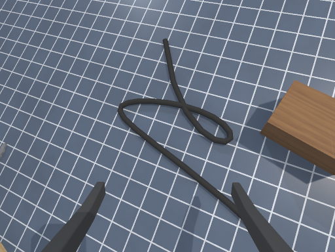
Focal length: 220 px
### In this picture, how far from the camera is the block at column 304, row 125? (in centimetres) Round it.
The block at column 304, row 125 sits about 18 cm away.

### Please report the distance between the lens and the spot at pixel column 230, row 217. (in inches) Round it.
It's about 8 in away.

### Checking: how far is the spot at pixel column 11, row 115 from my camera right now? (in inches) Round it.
The depth is 12 in.

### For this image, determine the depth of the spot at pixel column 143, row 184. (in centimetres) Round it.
Estimated at 24 cm.

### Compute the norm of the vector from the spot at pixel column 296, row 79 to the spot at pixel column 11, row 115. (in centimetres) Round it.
Roughly 36 cm in a straight line.

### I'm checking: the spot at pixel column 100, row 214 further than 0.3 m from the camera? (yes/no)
No.

